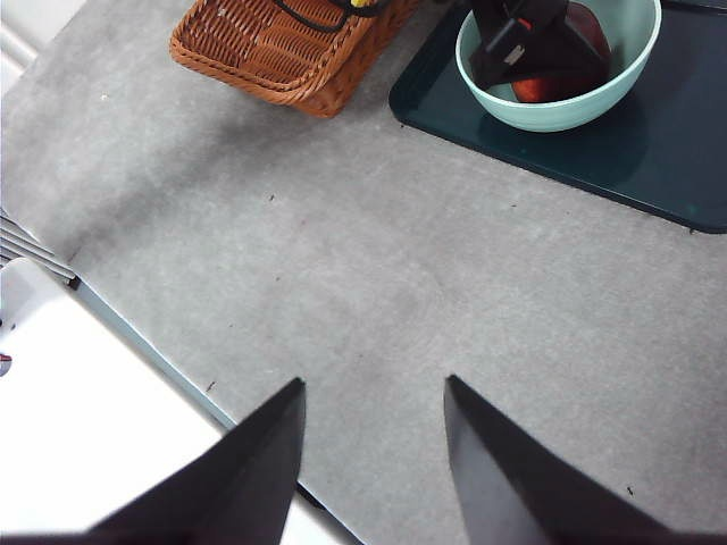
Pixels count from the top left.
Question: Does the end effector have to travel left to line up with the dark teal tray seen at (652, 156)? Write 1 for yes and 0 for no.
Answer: 0

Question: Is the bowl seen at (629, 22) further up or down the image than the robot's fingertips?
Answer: up

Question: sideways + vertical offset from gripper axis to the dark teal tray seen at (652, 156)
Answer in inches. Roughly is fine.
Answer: 7 right; 1 up

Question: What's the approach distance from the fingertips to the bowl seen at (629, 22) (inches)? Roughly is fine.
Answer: 10

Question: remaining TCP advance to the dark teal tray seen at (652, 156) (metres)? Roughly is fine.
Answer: 0.22

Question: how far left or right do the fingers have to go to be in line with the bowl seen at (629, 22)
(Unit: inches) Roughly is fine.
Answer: 6 right

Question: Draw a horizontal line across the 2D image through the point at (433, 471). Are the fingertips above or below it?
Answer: above

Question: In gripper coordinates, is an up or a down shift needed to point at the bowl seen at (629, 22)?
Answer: up

